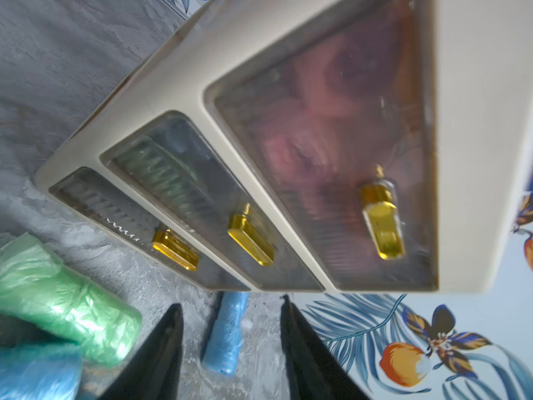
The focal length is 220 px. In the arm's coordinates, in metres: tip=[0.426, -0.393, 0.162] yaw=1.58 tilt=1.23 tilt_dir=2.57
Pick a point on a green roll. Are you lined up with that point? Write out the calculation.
Green roll: pixel (24, 284)
Spot straight below the gripper: (94, 310)
Offset right in the image ≈ -0.042 m
Offset up in the image ≈ 0.013 m
Image right, in the arm's axes = (cos(yaw), sin(yaw)) = (cos(1.58), sin(1.58)) = (-0.009, 1.000)
Image up, in the arm's axes = (-sin(yaw), cos(yaw)) = (-1.000, -0.009)
Move = offset right × image right + offset up × image up = -0.042 × (-0.009, 1.000) + 0.013 × (-1.000, -0.009) = (-0.013, -0.042) m
Target = tip + move = (0.426, -0.393) + (-0.013, -0.042) = (0.413, -0.435) m
Length of the move = √((-0.013)² + (-0.042)²) = 0.044 m
Lined up (within 0.02 m)? 0.044 ≥ 0.02, so no
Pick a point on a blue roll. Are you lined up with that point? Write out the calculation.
Blue roll: pixel (224, 343)
Spot straight below the gripper: (94, 310)
Offset right in the image ≈ 0.157 m
Offset up in the image ≈ -0.036 m
Image right, in the arm's axes = (cos(yaw), sin(yaw)) = (cos(1.58), sin(1.58)) = (-0.009, 1.000)
Image up, in the arm's axes = (-sin(yaw), cos(yaw)) = (-1.000, -0.009)
Move = offset right × image right + offset up × image up = 0.157 × (-0.009, 1.000) + (-0.036) × (-1.000, -0.009) = (0.035, 0.157) m
Target = tip + move = (0.426, -0.393) + (0.035, 0.157) = (0.461, -0.236) m
Length of the move = √(0.035² + 0.157²) = 0.161 m
Lined up (within 0.02 m)? 0.161 ≥ 0.02, so no
